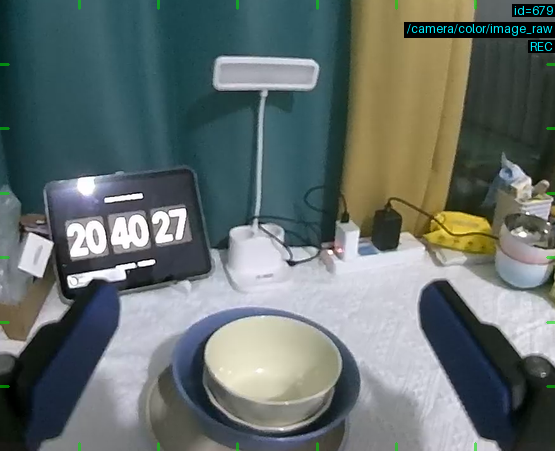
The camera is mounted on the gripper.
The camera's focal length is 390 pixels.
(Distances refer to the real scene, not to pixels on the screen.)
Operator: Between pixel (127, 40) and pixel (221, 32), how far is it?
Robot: 5.8 inches.
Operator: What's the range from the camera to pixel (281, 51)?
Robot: 22.3 inches.
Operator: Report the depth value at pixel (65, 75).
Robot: 19.5 inches.
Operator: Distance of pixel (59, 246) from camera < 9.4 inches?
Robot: No.
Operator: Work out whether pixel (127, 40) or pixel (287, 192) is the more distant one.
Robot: Pixel (287, 192).
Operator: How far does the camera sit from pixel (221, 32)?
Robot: 20.7 inches.
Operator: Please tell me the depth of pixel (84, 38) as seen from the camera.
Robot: 18.8 inches.
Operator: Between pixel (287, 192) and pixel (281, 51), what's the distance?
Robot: 9.5 inches.
